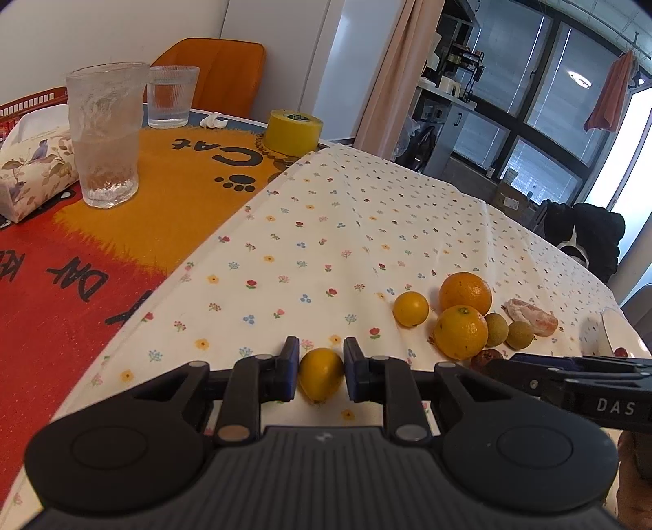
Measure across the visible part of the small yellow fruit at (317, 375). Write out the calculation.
True span ≈ 2.5 cm
Opposite edges: (302, 391), (338, 355)
Span in the image = √((338 − 302)² + (391 − 355)²) = 51 px
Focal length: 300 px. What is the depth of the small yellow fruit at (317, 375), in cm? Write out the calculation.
Distance from the camera = focal length × true span / span in the image = 300 × 2.5 / 51 = 14.7 cm
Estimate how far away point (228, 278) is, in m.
0.197
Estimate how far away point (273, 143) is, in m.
0.401
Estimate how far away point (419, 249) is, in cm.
30.1
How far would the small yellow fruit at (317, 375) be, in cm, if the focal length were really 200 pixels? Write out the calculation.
Distance from the camera = focal length × true span / span in the image = 200 × 2.5 / 51 = 9.8 cm
